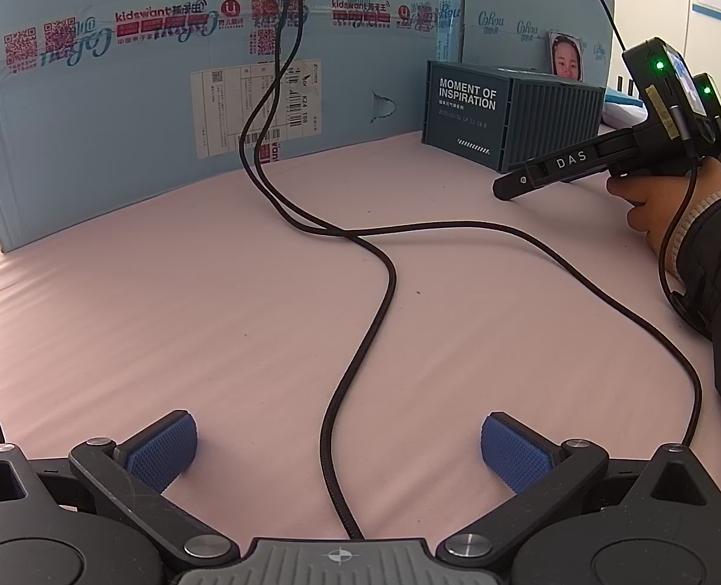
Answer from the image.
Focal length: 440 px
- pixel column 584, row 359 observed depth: 7 inches
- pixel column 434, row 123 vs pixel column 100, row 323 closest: pixel column 100, row 323
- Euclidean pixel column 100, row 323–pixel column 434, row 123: 15 inches
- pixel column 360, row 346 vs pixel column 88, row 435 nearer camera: pixel column 88, row 435
